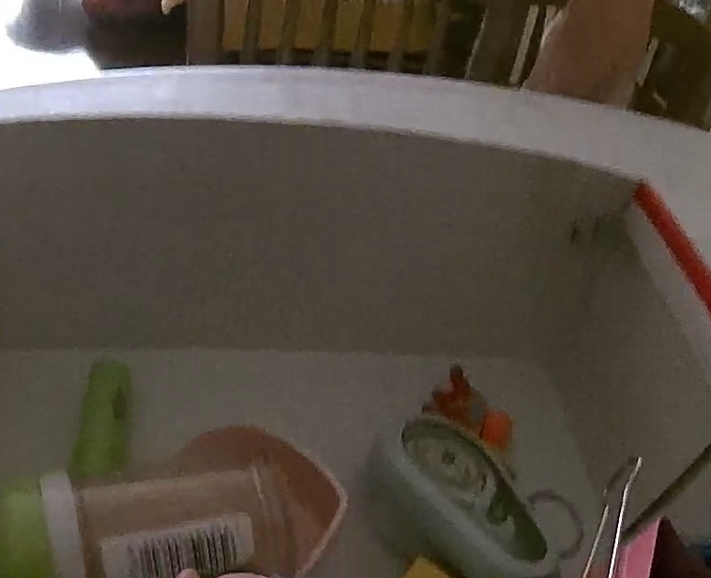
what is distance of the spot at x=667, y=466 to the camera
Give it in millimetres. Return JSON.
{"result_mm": 245}
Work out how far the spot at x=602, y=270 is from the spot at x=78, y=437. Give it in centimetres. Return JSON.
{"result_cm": 22.7}
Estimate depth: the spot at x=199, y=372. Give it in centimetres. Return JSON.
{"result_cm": 28.2}
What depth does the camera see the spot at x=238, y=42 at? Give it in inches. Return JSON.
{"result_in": 72.2}
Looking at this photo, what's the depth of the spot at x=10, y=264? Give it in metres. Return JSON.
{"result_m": 0.242}
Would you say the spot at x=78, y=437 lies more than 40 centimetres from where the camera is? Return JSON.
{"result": false}
